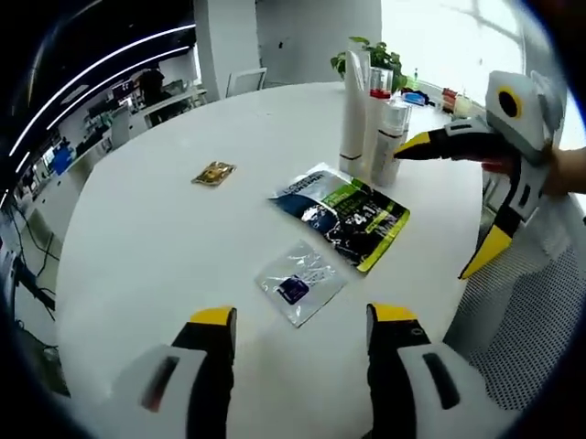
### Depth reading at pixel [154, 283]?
I'd estimate 16.7 centimetres.

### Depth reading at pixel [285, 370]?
I'd estimate 11.7 centimetres.

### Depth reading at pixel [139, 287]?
I'd estimate 16.1 centimetres.

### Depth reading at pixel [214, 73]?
I'd estimate 190.2 centimetres.

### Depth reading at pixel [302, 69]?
I'd estimate 241.7 centimetres.

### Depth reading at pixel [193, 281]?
I'd estimate 17.3 centimetres.

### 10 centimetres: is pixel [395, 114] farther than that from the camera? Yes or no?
yes

